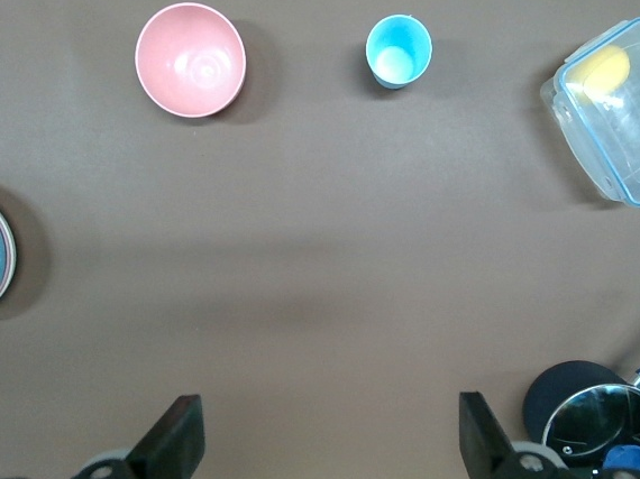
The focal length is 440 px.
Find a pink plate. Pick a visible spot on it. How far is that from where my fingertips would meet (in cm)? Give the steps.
Where the fingertips would meet: pixel (333, 398), depth ≈ 16.4 cm
Pink plate: pixel (191, 62), depth ≈ 56.2 cm
Ahead = object depth − fingertip depth = 56.2 − 16.4 = 39.8 cm
Right of the fingertips ≈ -21.1 cm
Down from the fingertips ≈ -29.3 cm
Total distance = √(ahead² + right² + down²) = √(39.8² + (-21.1)² + (-29.3)²) = 53.7 cm
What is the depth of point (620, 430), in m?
0.598
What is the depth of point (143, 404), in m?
0.641
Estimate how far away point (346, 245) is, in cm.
60.6
